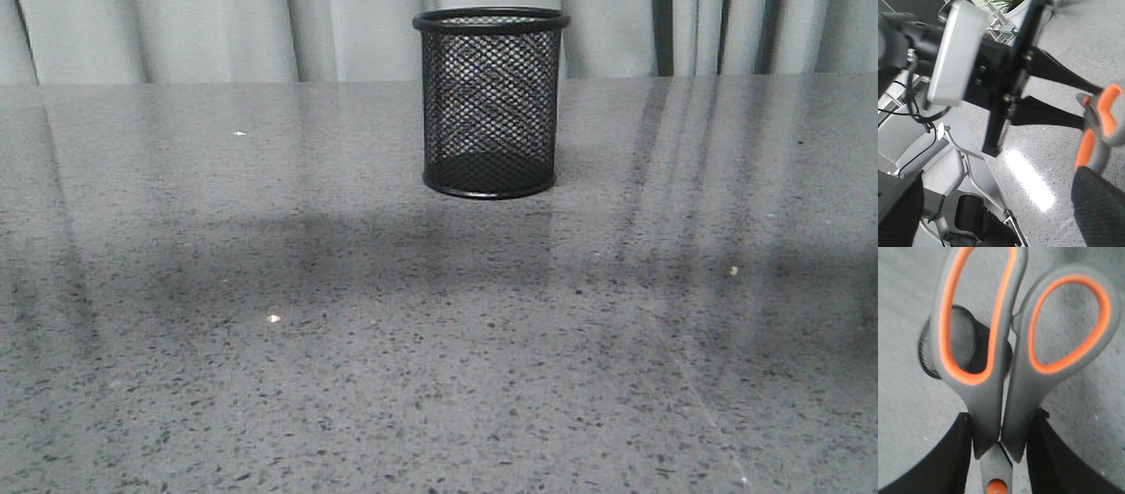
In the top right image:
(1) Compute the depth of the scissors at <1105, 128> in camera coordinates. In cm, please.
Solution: Somewhere near 16 cm.
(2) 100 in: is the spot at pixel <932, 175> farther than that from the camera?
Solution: no
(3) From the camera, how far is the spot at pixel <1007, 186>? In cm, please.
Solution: It's about 55 cm away.
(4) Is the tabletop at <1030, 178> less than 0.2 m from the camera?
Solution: no
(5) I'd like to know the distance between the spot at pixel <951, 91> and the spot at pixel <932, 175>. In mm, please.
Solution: They're about 1998 mm apart.
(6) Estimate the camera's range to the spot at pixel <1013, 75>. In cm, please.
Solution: Around 23 cm.
